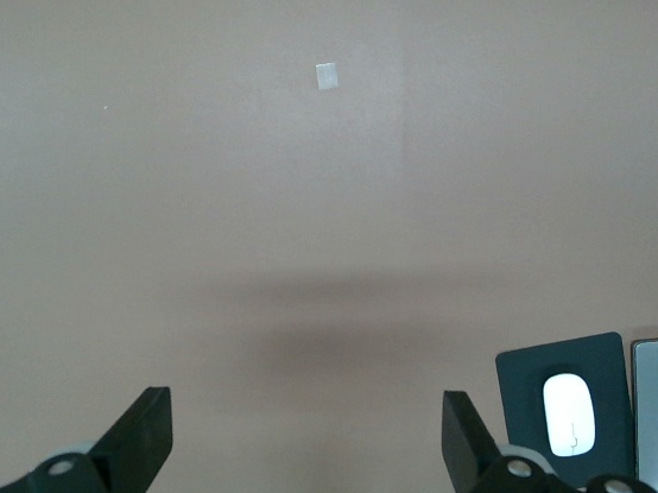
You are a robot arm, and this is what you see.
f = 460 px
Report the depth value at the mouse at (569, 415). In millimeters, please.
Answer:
573 millimeters.
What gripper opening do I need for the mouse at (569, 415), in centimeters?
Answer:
5.7 centimeters.
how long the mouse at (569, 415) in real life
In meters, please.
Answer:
0.105 meters.
